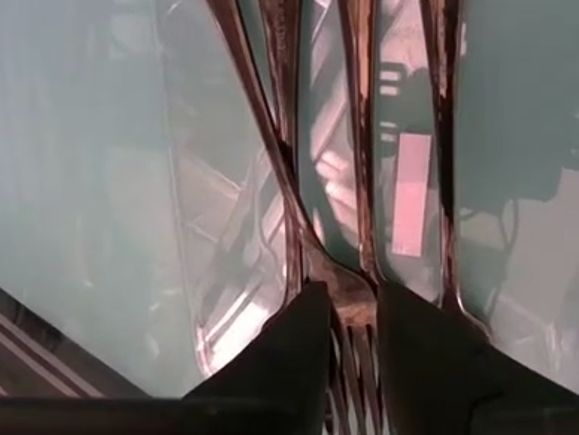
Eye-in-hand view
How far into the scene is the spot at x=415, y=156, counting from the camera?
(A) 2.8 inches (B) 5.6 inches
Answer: B
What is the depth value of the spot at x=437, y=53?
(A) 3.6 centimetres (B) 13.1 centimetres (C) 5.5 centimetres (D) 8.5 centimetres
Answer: B
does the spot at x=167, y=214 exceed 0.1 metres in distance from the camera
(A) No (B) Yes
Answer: B
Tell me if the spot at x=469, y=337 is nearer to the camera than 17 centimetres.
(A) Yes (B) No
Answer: A
